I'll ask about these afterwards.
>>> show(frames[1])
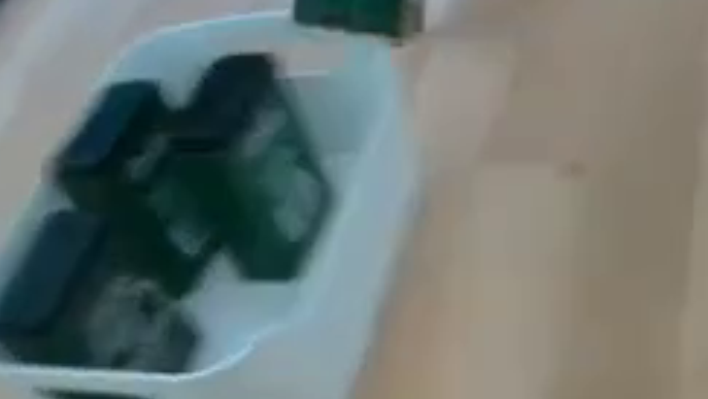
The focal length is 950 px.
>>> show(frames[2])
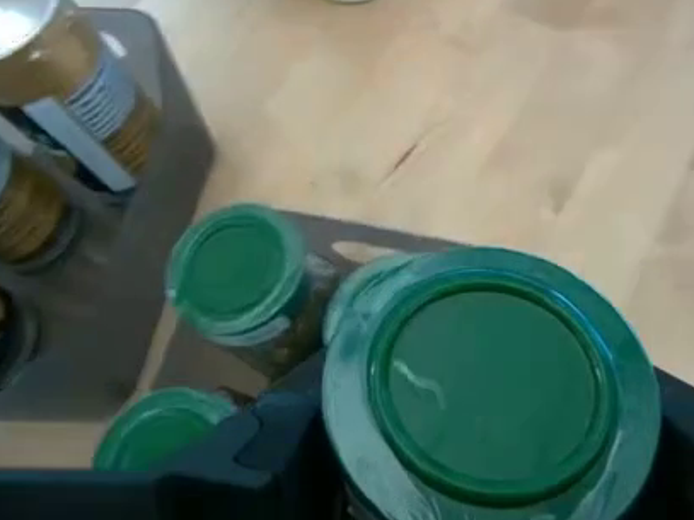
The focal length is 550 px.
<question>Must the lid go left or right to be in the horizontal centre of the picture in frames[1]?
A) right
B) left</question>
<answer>A</answer>
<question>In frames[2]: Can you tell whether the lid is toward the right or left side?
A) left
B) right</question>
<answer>A</answer>
